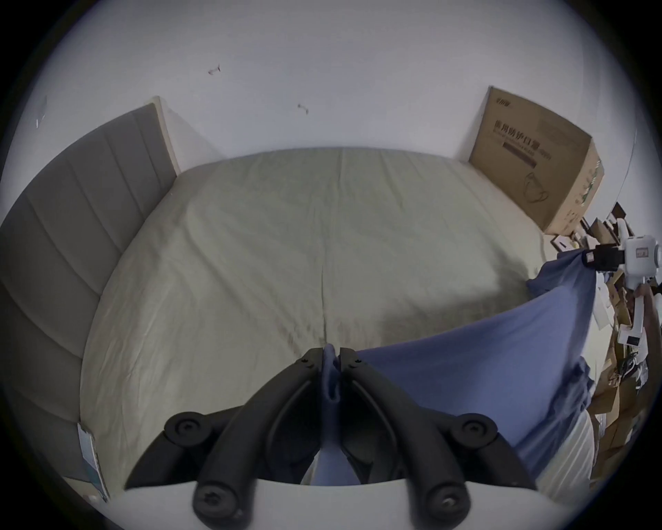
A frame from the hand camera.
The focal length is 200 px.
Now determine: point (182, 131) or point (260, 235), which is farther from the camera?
Point (182, 131).

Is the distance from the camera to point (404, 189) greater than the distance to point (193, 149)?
No.

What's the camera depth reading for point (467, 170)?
About 723 mm.

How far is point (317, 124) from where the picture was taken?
About 657 mm.

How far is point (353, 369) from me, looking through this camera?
About 82 mm.

